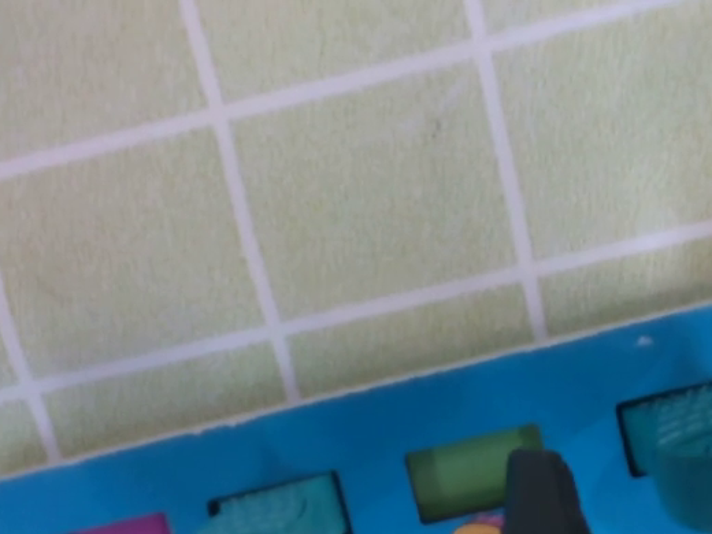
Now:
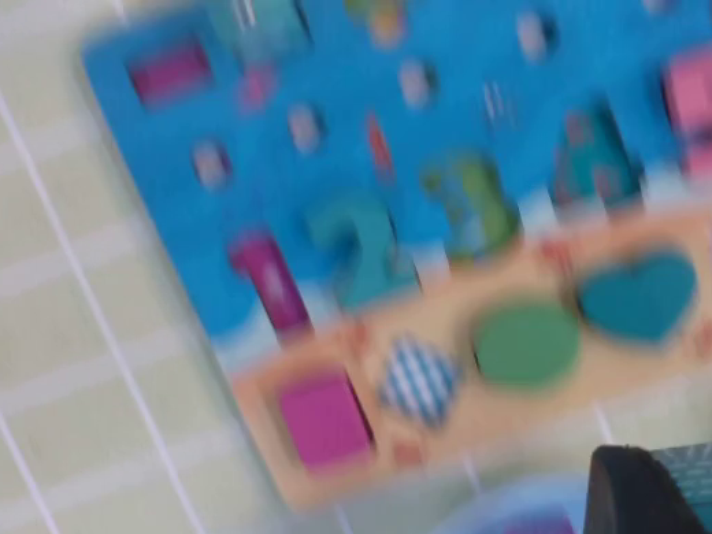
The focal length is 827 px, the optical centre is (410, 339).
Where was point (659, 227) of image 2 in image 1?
out of view
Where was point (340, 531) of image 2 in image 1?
out of view
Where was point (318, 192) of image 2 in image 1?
out of view
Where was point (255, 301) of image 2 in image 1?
out of view
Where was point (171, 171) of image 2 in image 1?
out of view
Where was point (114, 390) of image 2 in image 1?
out of view
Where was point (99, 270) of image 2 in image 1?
out of view
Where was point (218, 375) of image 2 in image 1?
out of view
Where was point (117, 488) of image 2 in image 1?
out of view
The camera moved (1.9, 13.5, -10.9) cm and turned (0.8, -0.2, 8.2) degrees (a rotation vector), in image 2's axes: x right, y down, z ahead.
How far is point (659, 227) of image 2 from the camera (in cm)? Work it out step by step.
In image 1: out of view, so can't triangulate
Depth ≈ 25.7 cm
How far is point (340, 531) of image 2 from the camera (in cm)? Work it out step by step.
In image 1: out of view, so can't triangulate
Depth ≈ 27.2 cm
